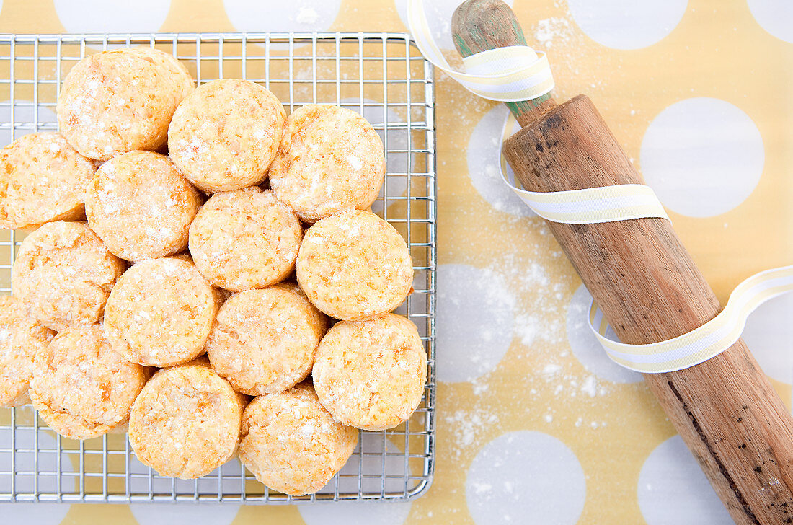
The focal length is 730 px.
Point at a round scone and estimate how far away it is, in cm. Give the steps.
Position in the image: (120, 102)
Edges: (60, 128), (185, 71)
Span in the image = √((185 − 60)² + (128 − 71)²) = 137 px
Actual span ≈ 6.1 cm
Depth = focal length × actual span ÷ span in the image = 730 × 6.1 ÷ 137 = 32.5 cm
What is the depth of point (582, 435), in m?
0.394
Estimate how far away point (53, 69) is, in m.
0.392
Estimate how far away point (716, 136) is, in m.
0.397
